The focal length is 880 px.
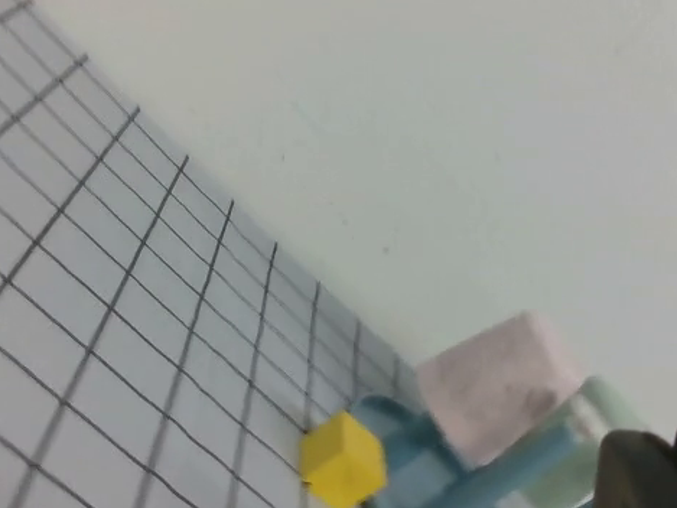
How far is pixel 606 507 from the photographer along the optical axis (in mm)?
110

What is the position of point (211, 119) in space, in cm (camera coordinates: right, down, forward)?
(-9.0, -9.6, 62.6)

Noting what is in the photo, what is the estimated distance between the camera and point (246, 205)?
2.161ft

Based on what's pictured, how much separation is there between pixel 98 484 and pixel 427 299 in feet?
1.31

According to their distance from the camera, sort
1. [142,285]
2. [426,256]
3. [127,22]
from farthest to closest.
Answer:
1. [426,256]
2. [127,22]
3. [142,285]

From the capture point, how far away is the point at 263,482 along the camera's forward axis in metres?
0.45

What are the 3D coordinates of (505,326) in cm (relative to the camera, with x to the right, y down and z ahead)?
(10.1, 4.4, 53.1)

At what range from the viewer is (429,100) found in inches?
24.54

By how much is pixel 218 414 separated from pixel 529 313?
0.654 feet

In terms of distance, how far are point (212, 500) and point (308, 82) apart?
1.037ft

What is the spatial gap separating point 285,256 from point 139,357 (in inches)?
9.99

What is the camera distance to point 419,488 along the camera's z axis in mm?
577

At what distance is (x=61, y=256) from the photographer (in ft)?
1.40

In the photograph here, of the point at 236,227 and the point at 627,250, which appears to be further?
the point at 627,250

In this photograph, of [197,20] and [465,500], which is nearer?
[465,500]

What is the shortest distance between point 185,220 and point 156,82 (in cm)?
11.2

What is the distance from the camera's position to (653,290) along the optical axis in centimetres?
71.0

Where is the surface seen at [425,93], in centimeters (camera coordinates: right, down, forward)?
(6.1, -11.3, 62.1)

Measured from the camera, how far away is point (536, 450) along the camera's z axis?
1.629ft

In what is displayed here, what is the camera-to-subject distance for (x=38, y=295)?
1.297 ft

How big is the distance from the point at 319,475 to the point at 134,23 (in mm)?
324

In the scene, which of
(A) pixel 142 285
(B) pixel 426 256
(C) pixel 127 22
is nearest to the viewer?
(A) pixel 142 285
